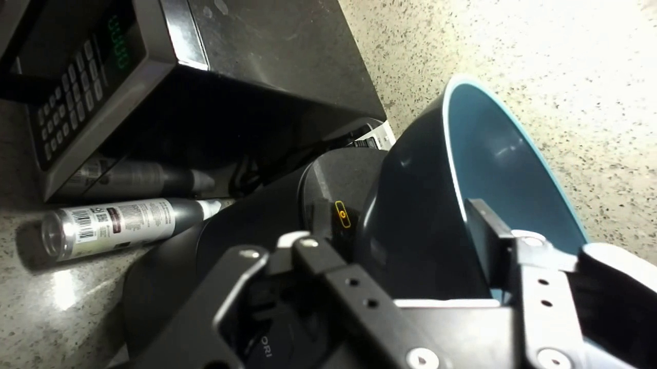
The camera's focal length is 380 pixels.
The width of the bottle is five centimetres.
In this image, the depth of the bottle is roughly forty-one centimetres.
